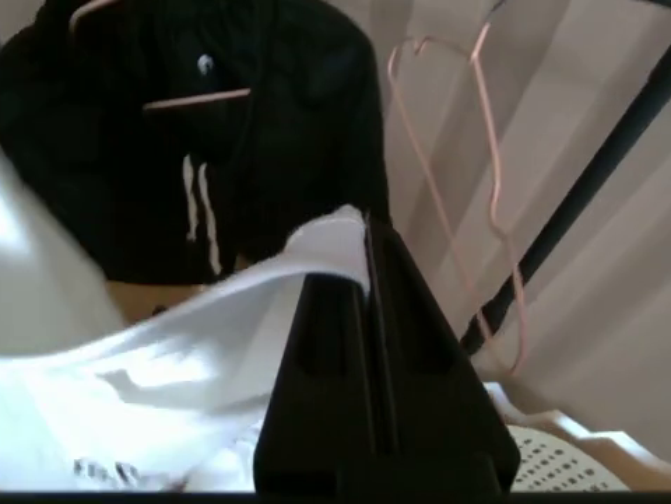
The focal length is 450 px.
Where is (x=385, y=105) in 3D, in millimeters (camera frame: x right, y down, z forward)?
(91, -266, 836)

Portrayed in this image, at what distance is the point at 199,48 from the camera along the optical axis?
49.4 cm

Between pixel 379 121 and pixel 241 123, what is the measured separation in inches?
7.46

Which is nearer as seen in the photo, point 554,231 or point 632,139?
point 632,139

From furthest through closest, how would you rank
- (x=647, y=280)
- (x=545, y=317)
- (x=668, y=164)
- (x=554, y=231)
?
(x=545, y=317)
(x=647, y=280)
(x=668, y=164)
(x=554, y=231)

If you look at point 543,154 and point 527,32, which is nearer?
point 527,32

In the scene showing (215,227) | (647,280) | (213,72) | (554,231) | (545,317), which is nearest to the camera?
(554,231)

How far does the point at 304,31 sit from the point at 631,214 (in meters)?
0.66

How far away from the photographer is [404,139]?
89.1 centimetres

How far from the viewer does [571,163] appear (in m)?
0.82

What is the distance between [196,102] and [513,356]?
3.382ft

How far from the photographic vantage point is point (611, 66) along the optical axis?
701mm

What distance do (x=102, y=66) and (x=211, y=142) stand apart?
0.468 feet

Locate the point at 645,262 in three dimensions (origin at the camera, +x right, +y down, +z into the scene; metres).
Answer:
(0.579, 0.020, 0.862)

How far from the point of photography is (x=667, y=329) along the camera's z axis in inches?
36.92

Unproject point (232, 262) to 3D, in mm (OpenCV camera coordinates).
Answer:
(-150, 16, 666)

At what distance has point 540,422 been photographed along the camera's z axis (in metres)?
1.35

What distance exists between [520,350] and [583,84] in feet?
2.21

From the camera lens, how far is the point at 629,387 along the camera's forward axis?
1.10 metres

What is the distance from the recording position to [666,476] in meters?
1.30

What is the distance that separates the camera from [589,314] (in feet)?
3.29

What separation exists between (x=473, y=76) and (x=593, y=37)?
0.18m

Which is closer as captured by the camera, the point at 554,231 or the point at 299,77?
the point at 554,231
